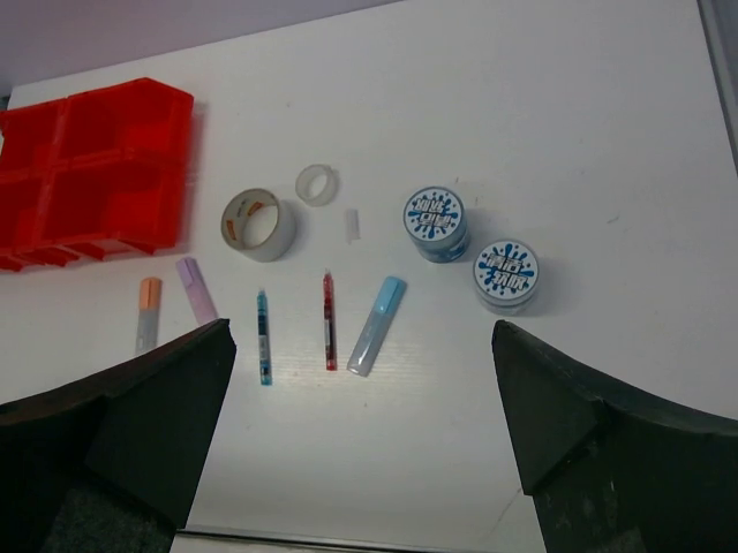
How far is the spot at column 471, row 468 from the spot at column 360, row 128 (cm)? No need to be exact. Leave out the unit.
43
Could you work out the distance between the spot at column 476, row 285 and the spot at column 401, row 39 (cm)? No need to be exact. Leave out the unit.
39
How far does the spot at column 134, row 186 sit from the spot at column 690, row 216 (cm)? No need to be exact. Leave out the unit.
71
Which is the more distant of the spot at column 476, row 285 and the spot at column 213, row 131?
spot at column 213, row 131
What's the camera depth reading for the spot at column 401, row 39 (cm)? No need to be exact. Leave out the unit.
63
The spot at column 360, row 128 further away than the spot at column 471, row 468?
Yes
